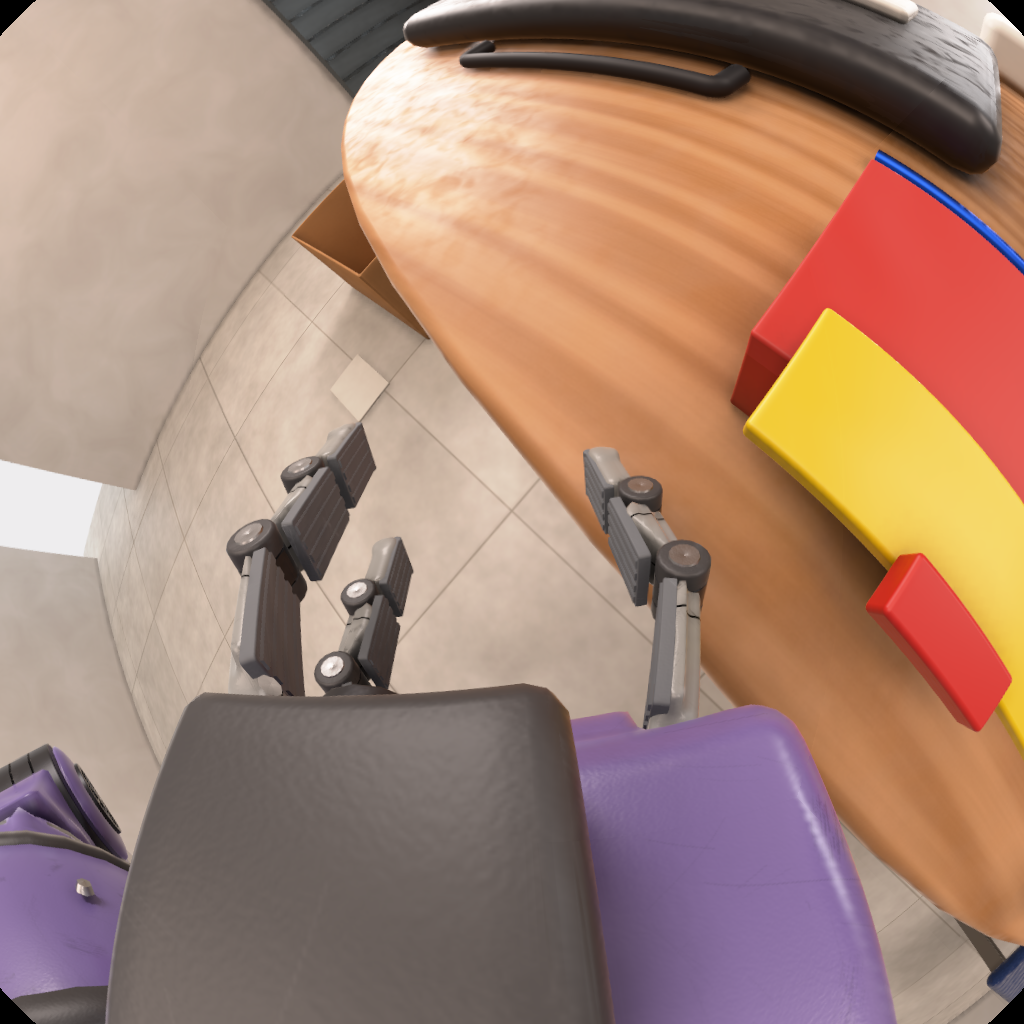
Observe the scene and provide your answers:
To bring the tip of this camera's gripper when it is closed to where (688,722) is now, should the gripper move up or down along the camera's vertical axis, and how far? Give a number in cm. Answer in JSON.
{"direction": "down", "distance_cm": 2.5}

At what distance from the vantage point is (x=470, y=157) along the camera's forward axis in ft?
0.94

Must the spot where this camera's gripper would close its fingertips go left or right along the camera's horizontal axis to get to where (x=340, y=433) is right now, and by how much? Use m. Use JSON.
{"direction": "left", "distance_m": 0.051}

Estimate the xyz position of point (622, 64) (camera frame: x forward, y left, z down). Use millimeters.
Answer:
(230, -106, -431)

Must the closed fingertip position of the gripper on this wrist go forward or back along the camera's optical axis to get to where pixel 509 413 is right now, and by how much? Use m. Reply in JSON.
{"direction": "forward", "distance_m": 0.081}

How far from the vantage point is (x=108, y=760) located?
52.13 inches

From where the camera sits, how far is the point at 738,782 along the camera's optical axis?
0.03 meters

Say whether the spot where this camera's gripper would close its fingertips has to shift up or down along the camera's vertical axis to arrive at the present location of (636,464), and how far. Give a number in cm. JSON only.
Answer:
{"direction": "up", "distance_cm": 2.3}

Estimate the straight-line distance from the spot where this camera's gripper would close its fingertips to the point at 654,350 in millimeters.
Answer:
135

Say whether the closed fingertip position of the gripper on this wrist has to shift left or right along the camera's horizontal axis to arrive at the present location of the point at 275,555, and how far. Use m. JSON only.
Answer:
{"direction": "left", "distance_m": 0.048}

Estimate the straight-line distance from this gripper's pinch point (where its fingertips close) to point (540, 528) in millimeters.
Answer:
862

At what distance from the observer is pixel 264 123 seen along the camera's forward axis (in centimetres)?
116.3

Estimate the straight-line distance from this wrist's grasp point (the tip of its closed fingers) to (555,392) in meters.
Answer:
0.10

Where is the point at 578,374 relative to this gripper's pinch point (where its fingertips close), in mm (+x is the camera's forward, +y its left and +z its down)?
(68, -47, -75)

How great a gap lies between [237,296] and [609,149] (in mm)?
2419

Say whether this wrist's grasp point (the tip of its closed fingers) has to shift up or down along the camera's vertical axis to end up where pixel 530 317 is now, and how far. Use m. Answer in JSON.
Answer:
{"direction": "up", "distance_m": 0.118}

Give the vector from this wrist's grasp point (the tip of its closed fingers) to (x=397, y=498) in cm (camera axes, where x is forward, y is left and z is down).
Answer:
(101.6, 31.6, -3.8)

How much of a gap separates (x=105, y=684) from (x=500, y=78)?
3397 millimetres

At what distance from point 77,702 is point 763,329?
3277 millimetres

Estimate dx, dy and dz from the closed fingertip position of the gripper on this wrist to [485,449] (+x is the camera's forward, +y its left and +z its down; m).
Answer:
(0.940, 0.059, -0.163)
